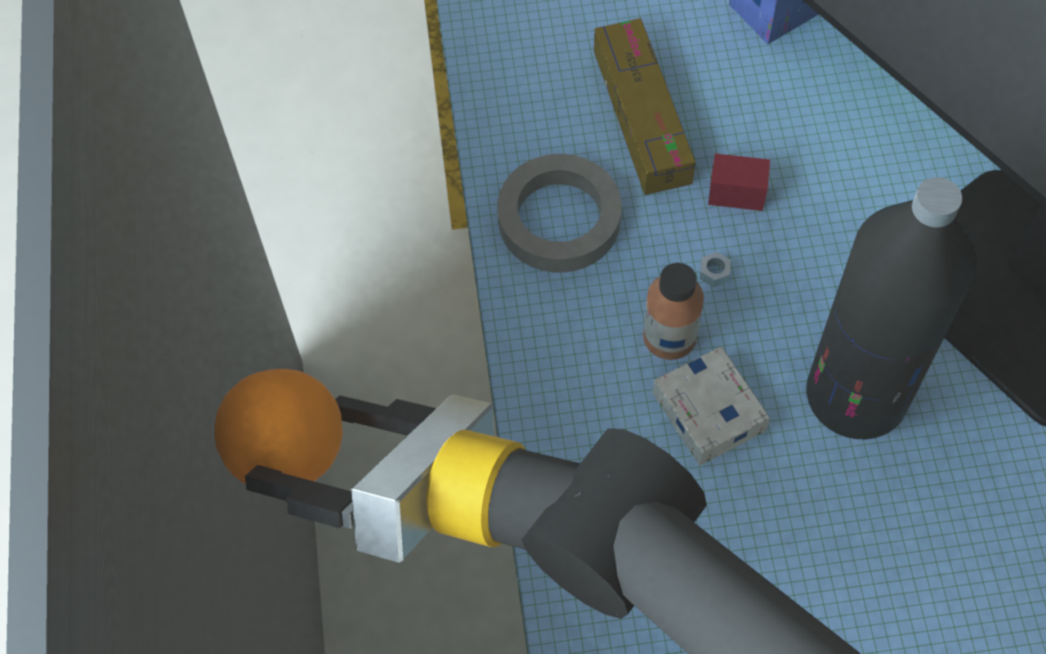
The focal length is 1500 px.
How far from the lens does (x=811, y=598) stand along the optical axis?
1.203 m

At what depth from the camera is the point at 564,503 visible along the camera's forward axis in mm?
877

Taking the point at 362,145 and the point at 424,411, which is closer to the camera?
the point at 424,411

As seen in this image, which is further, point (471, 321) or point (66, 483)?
point (471, 321)

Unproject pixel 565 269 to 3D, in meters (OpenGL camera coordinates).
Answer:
(0.038, 0.052, -1.342)

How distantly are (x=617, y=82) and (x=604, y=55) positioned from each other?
34 millimetres

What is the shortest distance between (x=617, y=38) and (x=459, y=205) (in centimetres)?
81.6

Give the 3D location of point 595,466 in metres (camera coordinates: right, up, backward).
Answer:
(0.043, -0.082, -0.885)

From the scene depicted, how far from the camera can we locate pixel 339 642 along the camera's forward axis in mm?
1976

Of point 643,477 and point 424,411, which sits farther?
point 424,411

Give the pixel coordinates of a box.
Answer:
(643, 107)

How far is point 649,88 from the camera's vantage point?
1.393 meters

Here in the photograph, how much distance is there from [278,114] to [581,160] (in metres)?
1.108

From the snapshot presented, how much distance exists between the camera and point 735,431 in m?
1.241

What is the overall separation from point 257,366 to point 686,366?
599 millimetres

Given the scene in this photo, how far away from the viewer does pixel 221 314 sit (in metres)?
1.465

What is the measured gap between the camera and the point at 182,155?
1.361 metres

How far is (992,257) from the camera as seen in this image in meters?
1.334
